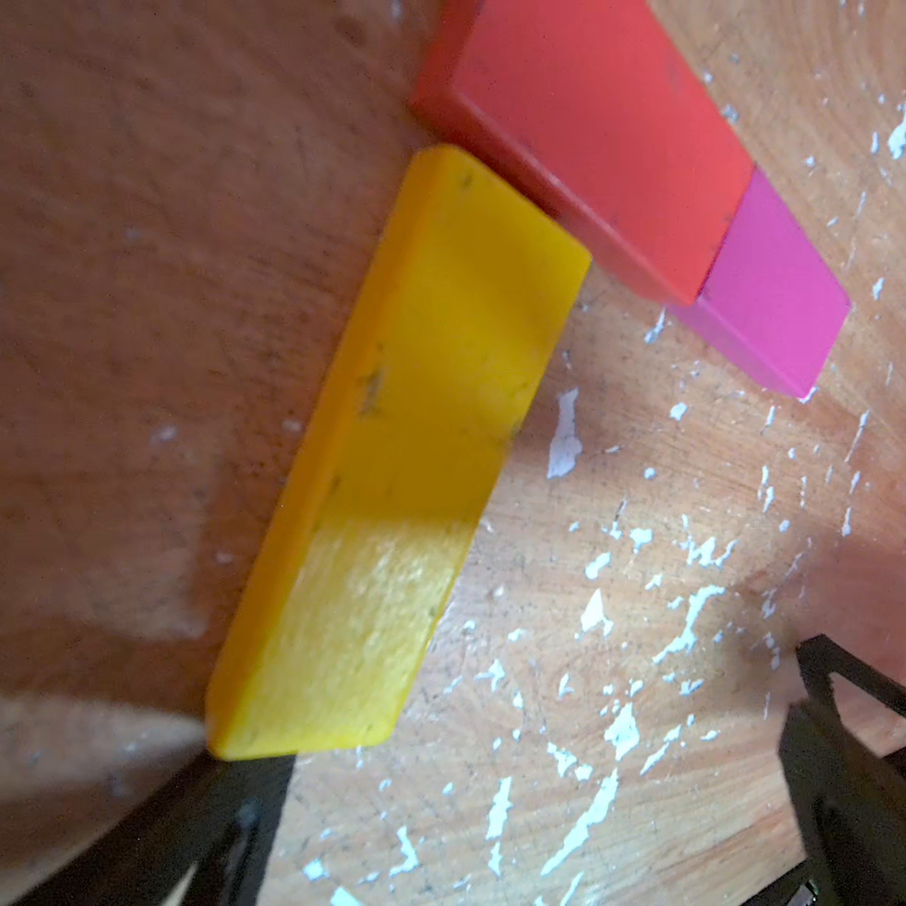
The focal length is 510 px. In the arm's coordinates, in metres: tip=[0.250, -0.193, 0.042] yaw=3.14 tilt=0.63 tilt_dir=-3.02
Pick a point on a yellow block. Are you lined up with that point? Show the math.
Yellow block: at (401, 464)
Going straight down, the gripper lands at: (463, 639)
Gap right in the image ≈ -0.015 m
Gap up in the image ≈ 0.050 m
Image right, in the arm's axes = (cos(yaw), sin(yaw)) = (cos(3.14), sin(3.14)) = (-1.000, 0.002)
Image up, in the arm's axes = (-sin(yaw), cos(yaw)) = (-0.002, -1.000)
Move = gap right × image right + gap up × image up = -0.015 × (-1.000, 0.002) + 0.050 × (-0.002, -1.000) = (0.015, -0.050) m
New position = tip + move = (0.250, -0.193) + (0.015, -0.050) = (0.265, -0.243) m
Length of the move = √(0.015² + (-0.050)²) = 0.052 m
Lined up (within 0.02 m)? 0.052 ≥ 0.02, so no
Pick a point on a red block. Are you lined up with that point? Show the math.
Red block: at (589, 140)
Going straight down, the gripper lands at: (463, 639)
Gap right in the image ≈ 0.019 m
Gap up in the image ≈ 0.092 m
Image right, in the arm's axes = (cos(yaw), sin(yaw)) = (cos(3.14), sin(3.14)) = (-1.000, 0.002)
Image up, in the arm's axes = (-sin(yaw), cos(yaw)) = (-0.002, -1.000)
Move = gap right × image right + gap up × image up = 0.019 × (-1.000, 0.002) + 0.092 × (-0.002, -1.000) = (-0.019, -0.092) m
New position = tip + move = (0.250, -0.193) + (-0.019, -0.092) = (0.231, -0.285) m
Length of the move = √((-0.019)² + (-0.092)²) = 0.094 m
Lined up (within 0.02 m)? 0.094 ≥ 0.02, so no
